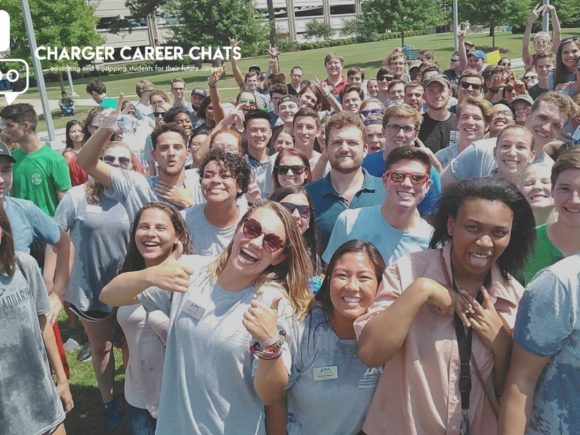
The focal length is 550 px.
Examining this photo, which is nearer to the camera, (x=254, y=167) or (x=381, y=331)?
(x=381, y=331)

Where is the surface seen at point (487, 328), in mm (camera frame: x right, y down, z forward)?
(782, 440, 2146)

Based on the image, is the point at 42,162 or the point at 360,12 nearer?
the point at 42,162

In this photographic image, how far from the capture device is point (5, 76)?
30903 millimetres

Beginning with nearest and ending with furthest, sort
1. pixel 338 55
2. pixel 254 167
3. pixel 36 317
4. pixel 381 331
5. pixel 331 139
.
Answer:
1. pixel 381 331
2. pixel 36 317
3. pixel 331 139
4. pixel 254 167
5. pixel 338 55

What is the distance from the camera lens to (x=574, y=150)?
3.02 meters

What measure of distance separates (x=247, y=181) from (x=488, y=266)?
211 centimetres

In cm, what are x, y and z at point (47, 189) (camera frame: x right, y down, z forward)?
(-258, -29, 592)

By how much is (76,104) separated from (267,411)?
29826 millimetres

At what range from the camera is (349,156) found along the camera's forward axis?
4059 mm

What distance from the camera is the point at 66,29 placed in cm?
3147

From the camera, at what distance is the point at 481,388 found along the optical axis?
2.21 m

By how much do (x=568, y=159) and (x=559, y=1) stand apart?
52774 mm

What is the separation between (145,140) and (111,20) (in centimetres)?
6053

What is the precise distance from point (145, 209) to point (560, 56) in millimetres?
6864

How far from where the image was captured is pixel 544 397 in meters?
2.14

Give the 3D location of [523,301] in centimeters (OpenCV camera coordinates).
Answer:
(90, 32, 209)

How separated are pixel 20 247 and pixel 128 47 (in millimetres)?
57131

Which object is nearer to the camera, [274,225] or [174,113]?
[274,225]

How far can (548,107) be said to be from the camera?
4.71m

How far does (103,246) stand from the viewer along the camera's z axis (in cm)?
448

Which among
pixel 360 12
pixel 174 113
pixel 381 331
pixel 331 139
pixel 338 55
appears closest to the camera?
pixel 381 331

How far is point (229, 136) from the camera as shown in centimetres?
511
